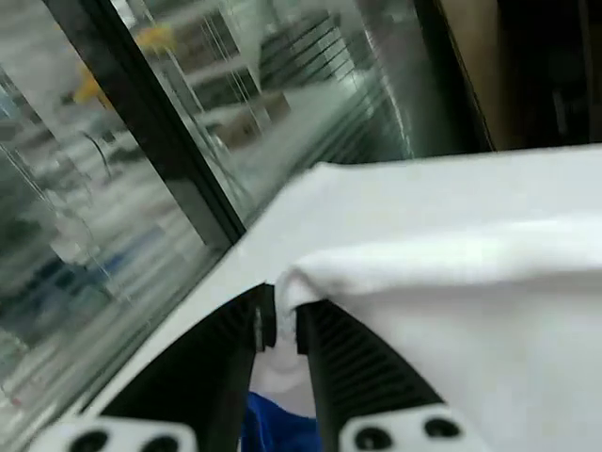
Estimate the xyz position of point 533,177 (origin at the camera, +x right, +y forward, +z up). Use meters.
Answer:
(0.267, 0.489, 0.058)

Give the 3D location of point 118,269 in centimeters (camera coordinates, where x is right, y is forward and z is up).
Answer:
(-26.1, 61.3, -6.0)

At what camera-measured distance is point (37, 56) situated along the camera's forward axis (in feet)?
1.775

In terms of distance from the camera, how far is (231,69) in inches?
28.34

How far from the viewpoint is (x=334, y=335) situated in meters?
0.108

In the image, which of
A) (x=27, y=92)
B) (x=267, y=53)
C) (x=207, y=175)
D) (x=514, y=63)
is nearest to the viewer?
(x=27, y=92)

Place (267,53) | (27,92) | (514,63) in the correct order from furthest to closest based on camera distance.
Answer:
1. (514,63)
2. (267,53)
3. (27,92)

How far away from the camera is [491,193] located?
49.7 centimetres

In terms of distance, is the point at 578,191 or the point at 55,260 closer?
the point at 578,191

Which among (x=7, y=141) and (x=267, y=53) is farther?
(x=267, y=53)

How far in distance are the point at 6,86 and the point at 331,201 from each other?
444 millimetres

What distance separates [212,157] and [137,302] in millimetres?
250

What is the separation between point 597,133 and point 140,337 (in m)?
1.295

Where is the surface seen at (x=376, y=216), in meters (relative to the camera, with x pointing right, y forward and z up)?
(0.100, 0.556, 0.015)

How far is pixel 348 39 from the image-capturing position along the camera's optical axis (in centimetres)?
94.9

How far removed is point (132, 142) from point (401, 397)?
0.629 metres

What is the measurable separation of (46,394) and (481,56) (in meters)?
1.508

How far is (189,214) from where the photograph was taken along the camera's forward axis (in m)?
0.677

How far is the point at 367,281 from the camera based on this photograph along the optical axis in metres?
0.139

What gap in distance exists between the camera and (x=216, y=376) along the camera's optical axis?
9.1 centimetres

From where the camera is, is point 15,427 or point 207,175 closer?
point 15,427

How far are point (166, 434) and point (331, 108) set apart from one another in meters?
0.888

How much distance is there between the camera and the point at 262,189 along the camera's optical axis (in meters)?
0.765
